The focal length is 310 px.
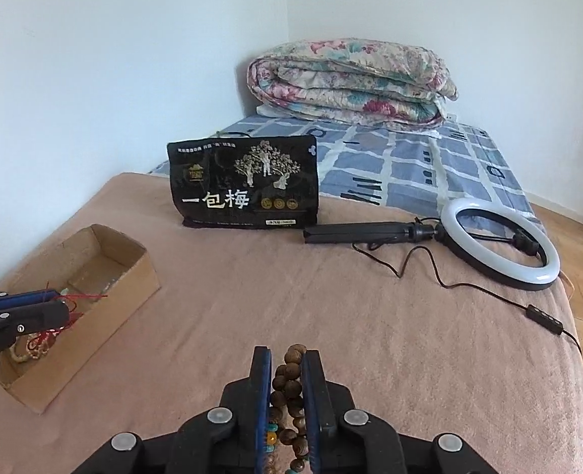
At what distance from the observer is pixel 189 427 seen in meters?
0.066

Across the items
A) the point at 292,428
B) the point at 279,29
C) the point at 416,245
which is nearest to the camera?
the point at 292,428

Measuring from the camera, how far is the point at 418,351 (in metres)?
0.307

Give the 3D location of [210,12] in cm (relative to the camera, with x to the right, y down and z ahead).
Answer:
(-25.8, -77.2, 82.3)

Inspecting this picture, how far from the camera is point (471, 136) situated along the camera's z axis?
109.3 centimetres

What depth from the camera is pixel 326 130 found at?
0.989 metres

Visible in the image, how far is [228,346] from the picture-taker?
32.0 cm

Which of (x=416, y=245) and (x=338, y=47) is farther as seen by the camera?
(x=338, y=47)

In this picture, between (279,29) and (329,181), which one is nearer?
(329,181)

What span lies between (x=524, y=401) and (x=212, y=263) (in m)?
0.445

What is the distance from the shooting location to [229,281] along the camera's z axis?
0.404 metres

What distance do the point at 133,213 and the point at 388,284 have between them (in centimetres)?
48.5

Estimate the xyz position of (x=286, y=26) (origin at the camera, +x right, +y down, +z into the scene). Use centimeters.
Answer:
(-1.5, -106.2, 130.1)

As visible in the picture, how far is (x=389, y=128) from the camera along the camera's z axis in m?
1.019

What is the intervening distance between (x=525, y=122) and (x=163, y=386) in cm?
168.3

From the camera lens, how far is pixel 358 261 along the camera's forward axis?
0.433 m

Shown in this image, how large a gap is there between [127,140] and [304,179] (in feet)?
1.723

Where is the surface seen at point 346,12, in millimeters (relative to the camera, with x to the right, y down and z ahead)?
(264, -1075, 1178)

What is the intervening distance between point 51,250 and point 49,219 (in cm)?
22.4

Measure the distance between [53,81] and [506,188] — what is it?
3.691 ft

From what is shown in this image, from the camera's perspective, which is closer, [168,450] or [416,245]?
[168,450]

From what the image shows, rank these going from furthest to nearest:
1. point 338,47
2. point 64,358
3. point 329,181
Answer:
point 338,47 > point 329,181 > point 64,358

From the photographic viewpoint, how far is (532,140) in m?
1.137
